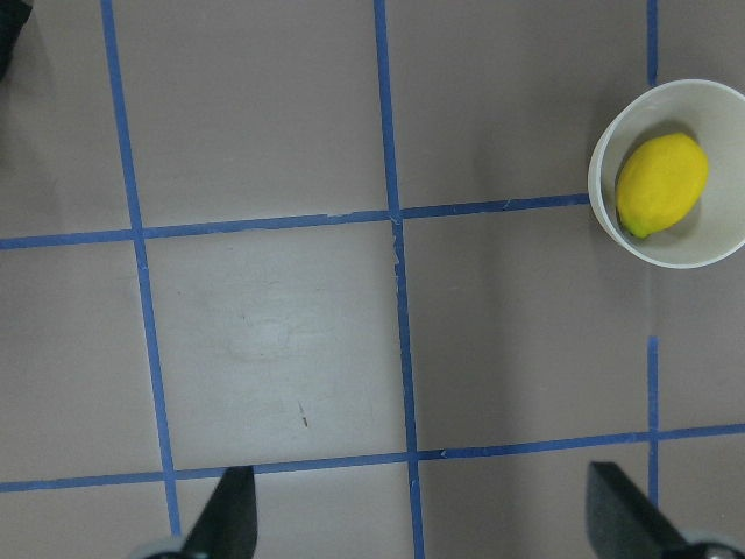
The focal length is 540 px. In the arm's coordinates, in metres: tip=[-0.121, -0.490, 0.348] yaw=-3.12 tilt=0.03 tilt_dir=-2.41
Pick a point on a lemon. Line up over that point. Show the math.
Lemon: at (666, 171)
Spot straight below the gripper: (381, 308)
Error right in the image ≈ 0.234 m
Error up in the image ≈ 0.117 m
Image right, in the arm's axes = (cos(yaw), sin(yaw)) = (cos(-3.12), sin(-3.12)) = (-1.000, -0.022)
Image up, in the arm's axes = (-sin(yaw), cos(yaw)) = (0.022, -1.000)
Move = error right · image right + error up · image up = 0.234 · (-1.000, -0.022) + 0.117 · (0.022, -1.000) = (-0.231, -0.122) m
Goal = tip + move = (-0.121, -0.490) + (-0.231, -0.122) = (-0.352, -0.612) m
Length of the move = √((-0.231)² + (-0.122)²) = 0.261 m
Lined up already (within 0.02 m)? 0.261 ≥ 0.02, so no
